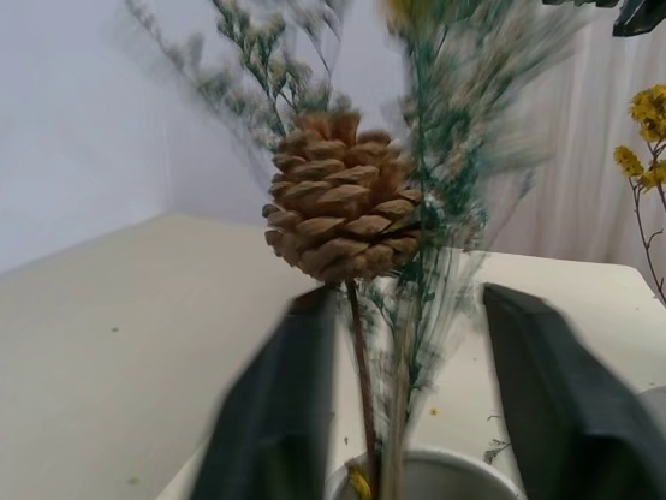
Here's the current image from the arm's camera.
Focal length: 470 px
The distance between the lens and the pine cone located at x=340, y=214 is 11 cm.
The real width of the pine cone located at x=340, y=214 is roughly 4 cm.
